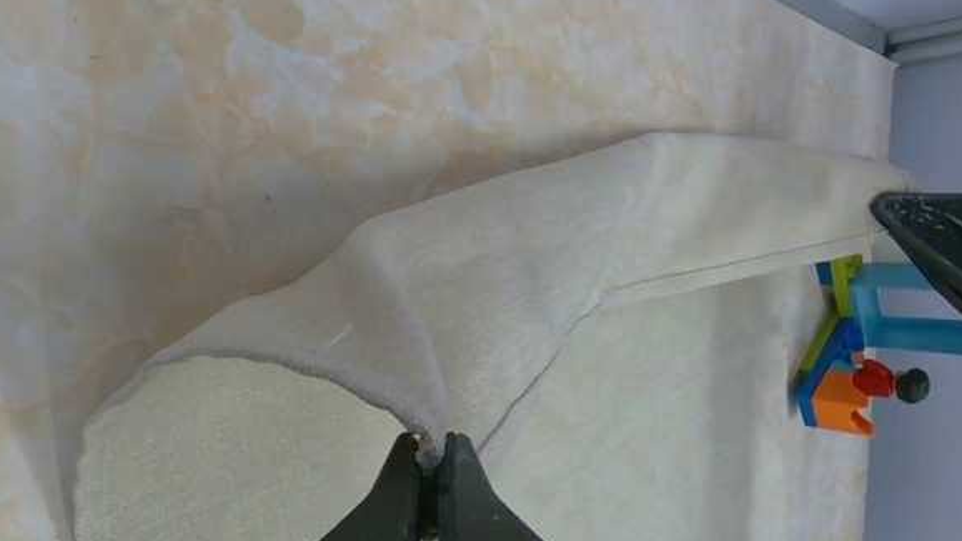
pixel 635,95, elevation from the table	0 cm
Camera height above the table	22 cm
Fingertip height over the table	12 cm
